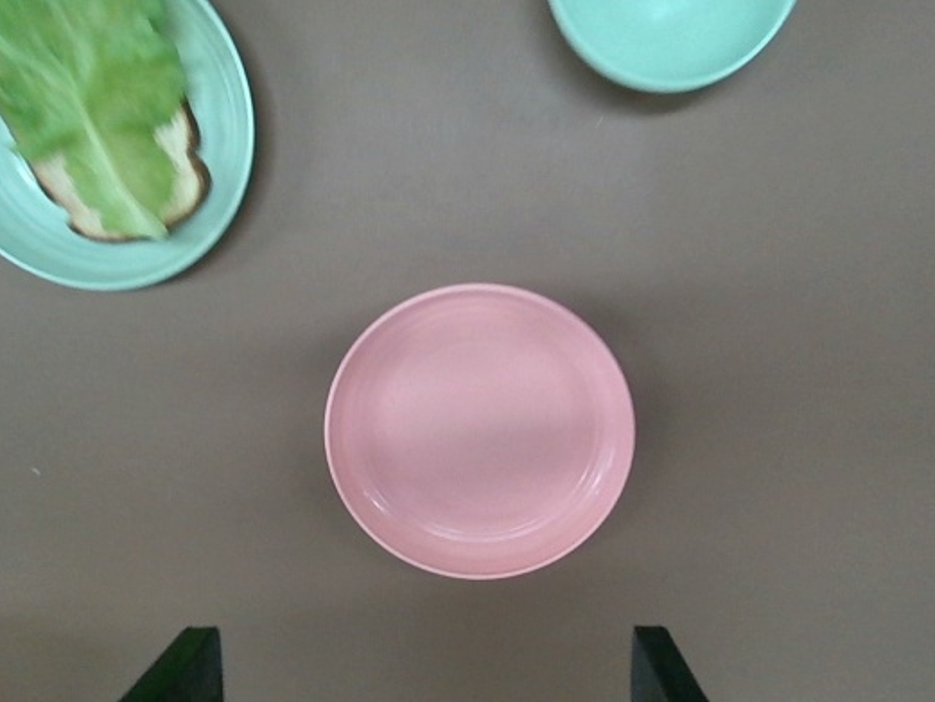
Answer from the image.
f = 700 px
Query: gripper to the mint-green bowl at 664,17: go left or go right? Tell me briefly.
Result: Going by the photo, right.
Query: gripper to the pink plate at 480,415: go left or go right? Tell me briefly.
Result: Going by the photo, right.
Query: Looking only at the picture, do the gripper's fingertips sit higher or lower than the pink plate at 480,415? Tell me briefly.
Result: The gripper's fingertips are lower in the picture.
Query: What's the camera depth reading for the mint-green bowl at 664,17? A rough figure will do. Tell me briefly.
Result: Around 40 cm.
